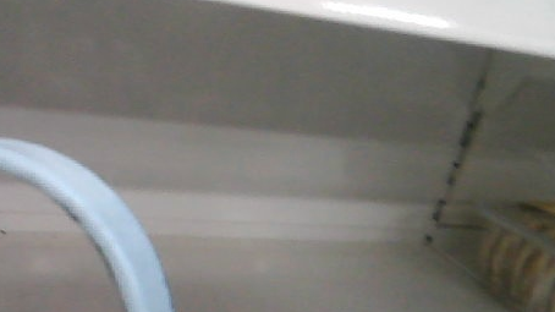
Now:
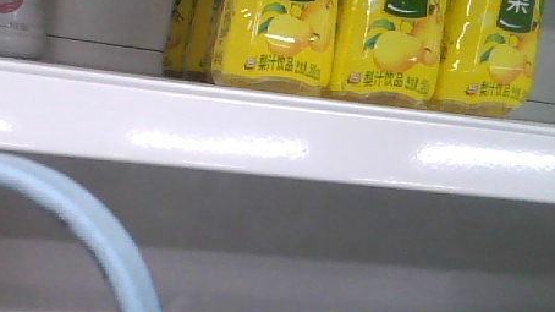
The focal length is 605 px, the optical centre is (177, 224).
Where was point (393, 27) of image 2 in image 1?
out of view
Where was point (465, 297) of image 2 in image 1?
[355, 167]
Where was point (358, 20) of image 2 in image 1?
out of view
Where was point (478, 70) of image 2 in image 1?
out of view
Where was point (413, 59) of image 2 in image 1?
out of view
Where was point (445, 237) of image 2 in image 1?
[340, 107]
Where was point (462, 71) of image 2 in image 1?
out of view
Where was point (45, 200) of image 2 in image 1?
moved
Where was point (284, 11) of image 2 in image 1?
out of view
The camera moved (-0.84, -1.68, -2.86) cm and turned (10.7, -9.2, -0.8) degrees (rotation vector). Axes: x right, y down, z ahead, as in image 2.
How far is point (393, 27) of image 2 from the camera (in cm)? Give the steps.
In image 1: out of view, so can't triangulate
Estimated depth ≈ 31.6 cm
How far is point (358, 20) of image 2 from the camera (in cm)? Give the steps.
In image 1: out of view, so can't triangulate
Estimated depth ≈ 31.6 cm
